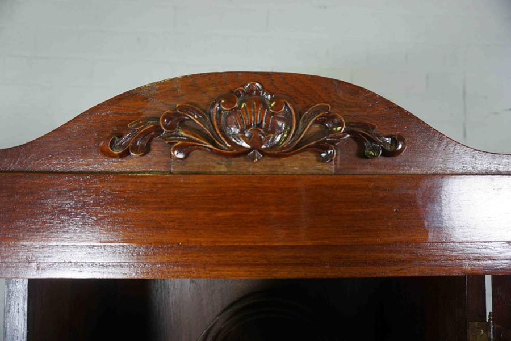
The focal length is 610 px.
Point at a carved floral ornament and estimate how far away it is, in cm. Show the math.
Position in the image: (250, 130)
Edge pixels: (105, 142), (402, 137)
Apparent size = sqrt((402 - 105)^2 + (142 - 137)^2) = 297 px
Real size: about 37.0 cm
Depth = focal length * real size / apparent size = 610 * 37.0 / 297 = 76.0 cm
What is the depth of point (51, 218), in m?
0.743
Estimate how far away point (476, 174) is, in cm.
77.5
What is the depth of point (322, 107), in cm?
75.8
